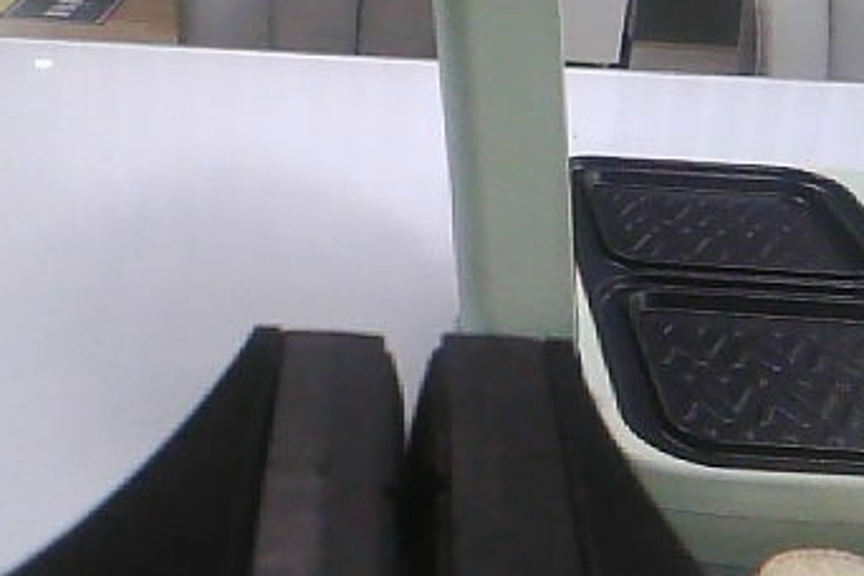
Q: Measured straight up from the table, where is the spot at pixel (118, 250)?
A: 0.000 meters.
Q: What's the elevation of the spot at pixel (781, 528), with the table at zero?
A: 0.043 meters.
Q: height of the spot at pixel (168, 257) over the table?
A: 0.000 meters.
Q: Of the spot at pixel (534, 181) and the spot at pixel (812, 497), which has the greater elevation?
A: The spot at pixel (534, 181).
